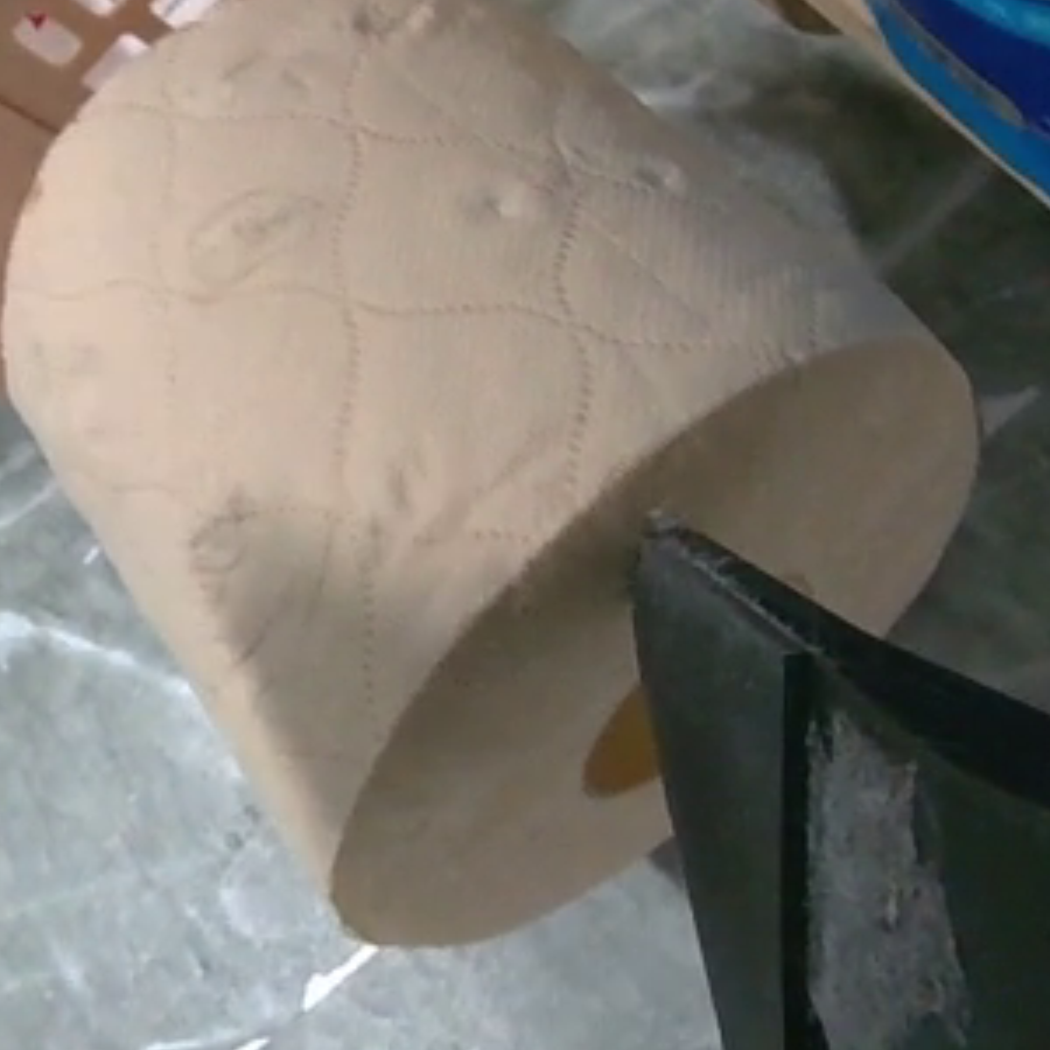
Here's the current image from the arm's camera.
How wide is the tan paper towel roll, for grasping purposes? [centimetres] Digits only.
9.5
